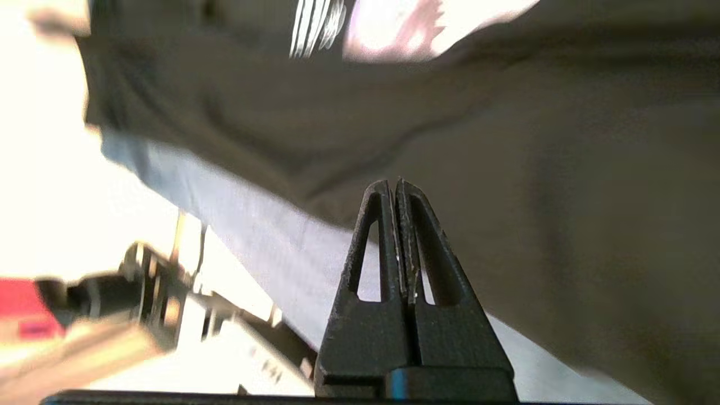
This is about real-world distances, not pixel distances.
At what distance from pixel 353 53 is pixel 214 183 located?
0.196 meters

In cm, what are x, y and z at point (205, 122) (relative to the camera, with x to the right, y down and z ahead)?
(-13.1, -6.6, 30.5)

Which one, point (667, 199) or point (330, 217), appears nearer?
point (667, 199)

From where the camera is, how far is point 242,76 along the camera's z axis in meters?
0.277

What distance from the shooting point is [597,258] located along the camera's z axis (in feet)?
0.504

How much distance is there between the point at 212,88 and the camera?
297mm

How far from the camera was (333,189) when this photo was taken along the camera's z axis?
0.240 meters

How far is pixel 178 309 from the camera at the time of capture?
54.6 centimetres

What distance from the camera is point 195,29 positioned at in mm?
307

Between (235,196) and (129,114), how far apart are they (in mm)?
173

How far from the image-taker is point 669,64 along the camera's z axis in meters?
0.133

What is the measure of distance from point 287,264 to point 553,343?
0.666 feet

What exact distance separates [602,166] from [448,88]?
0.259ft

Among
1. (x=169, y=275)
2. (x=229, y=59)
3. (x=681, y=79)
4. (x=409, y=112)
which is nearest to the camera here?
(x=681, y=79)

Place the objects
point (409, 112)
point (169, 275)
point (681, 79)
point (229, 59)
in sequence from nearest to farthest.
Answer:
point (681, 79), point (409, 112), point (229, 59), point (169, 275)

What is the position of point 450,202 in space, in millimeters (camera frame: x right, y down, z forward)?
(48, 1, 193)

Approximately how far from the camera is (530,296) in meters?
0.172

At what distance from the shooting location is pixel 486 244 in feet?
0.593

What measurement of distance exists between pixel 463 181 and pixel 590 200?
5.8 cm

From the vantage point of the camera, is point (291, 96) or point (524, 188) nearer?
point (524, 188)

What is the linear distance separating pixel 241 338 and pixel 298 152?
0.304 metres

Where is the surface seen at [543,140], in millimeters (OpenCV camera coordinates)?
(83, -27, 163)

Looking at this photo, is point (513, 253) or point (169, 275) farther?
point (169, 275)
